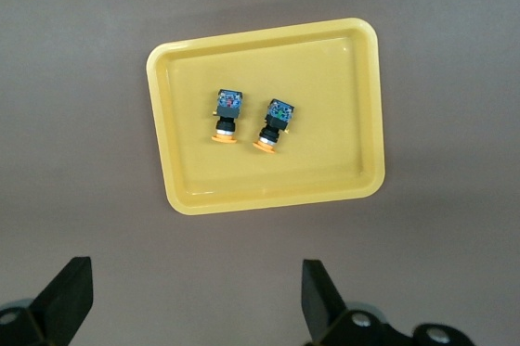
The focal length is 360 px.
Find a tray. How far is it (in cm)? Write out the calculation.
Location: (318, 67)
Edges: (157, 132), (380, 104)
Apparent size = sqrt((380 - 157)**2 + (132 - 104)**2) = 225 px
True size ~ 33.2 cm
Distance = focal length * true size / apparent size = 360 * 33.2 / 225 = 53.1 cm
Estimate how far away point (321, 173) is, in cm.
56.9
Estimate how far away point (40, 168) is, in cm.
59.5
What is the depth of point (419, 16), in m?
0.519
